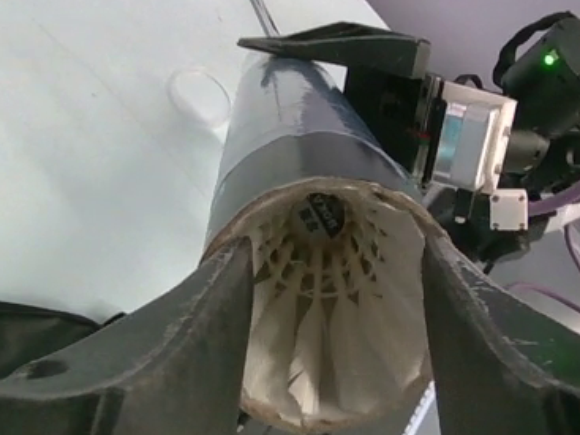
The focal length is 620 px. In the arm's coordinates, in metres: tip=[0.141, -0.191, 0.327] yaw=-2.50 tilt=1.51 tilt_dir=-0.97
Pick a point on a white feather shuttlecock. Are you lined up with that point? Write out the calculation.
White feather shuttlecock: pixel (340, 350)
Going straight down, the gripper lands at: (269, 296)
Offset right in the picture ≈ 0.018 m
Offset up in the picture ≈ -0.014 m
Picture right, in the arm's axes = (cos(yaw), sin(yaw)) = (cos(-2.50), sin(-2.50)) = (-0.801, -0.598)
Picture up, in the arm's axes = (-sin(yaw), cos(yaw)) = (0.598, -0.801)
Move = offset right × picture right + offset up × picture up = 0.018 × (-0.801, -0.598) + (-0.014) × (0.598, -0.801) = (-0.023, 0.000) m
Goal = tip + move = (0.141, -0.191) + (-0.023, 0.000) = (0.118, -0.191) m
Length of the move = √((-0.023)² + 0.000²) = 0.023 m
Lined up (within 0.02 m)? 0.023 ≥ 0.02, so no
